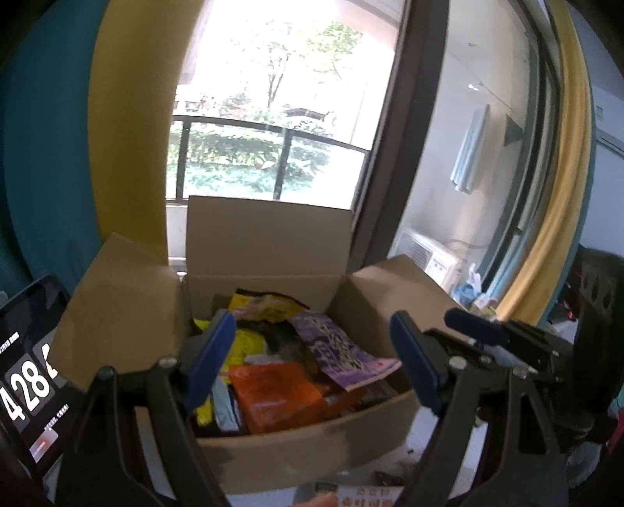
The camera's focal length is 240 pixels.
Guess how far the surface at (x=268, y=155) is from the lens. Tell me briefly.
Depth: 156.7 cm.
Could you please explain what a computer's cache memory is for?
Cache memory keeps frequently used data close to the processor so it can be accessed quickly.
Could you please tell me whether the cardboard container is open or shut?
The cardboard container is open, with its flaps spread outward.
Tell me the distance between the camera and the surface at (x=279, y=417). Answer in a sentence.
The depth is 19.5 cm.
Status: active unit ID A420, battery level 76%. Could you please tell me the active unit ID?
The active unit ID is A420.
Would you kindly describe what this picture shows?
A cardboard box filled with colourful packets sits in front of a window with yellow and blue curtains, with dark gripper fingers in the foreground and greenery outside.
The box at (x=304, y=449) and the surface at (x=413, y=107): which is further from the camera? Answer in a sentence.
The surface at (x=413, y=107) is further away.
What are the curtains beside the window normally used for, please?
Blocking light and giving privacy.
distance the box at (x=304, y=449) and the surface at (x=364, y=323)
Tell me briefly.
Best guess: 22.7 cm.
